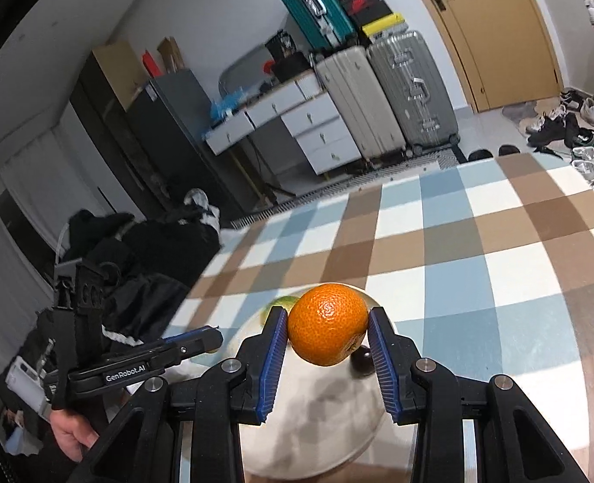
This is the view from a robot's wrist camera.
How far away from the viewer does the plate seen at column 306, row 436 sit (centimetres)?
17.3 centimetres
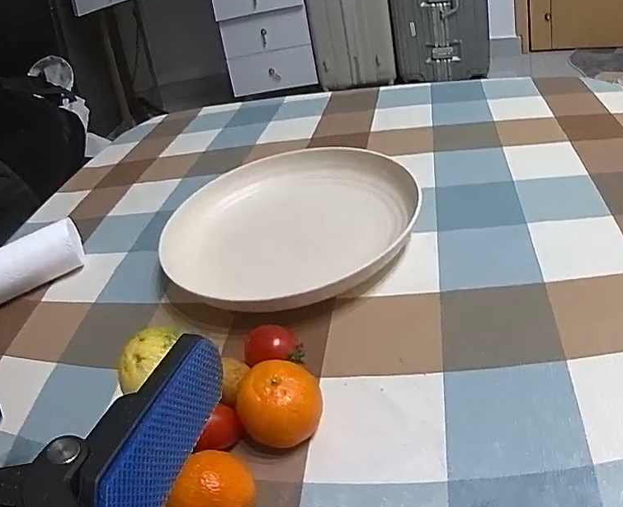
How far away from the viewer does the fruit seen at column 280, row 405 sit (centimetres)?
22.1 centimetres
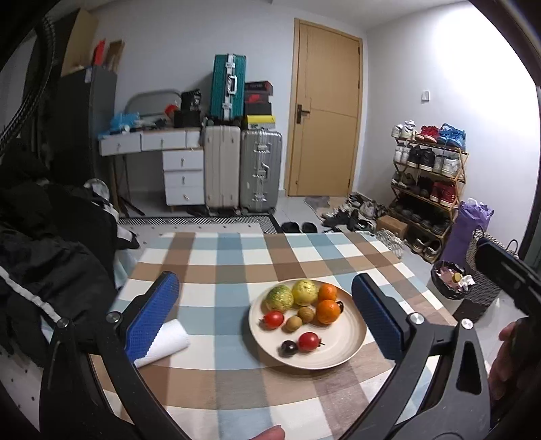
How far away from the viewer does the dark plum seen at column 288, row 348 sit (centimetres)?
24.8 centimetres
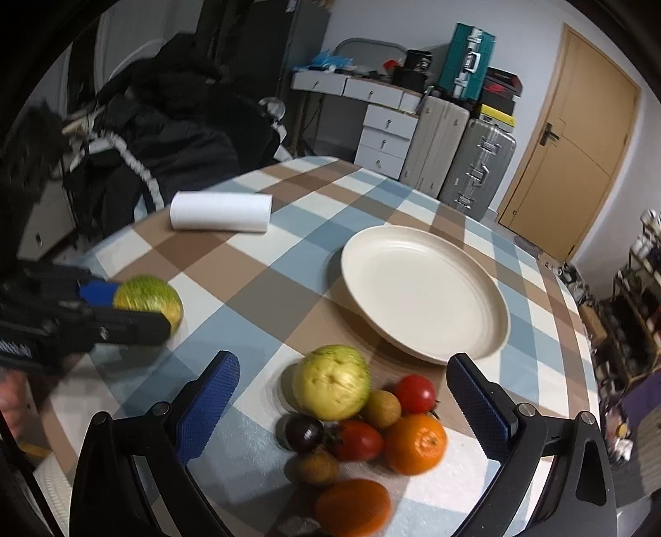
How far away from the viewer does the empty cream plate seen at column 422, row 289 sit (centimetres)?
26.9 centimetres
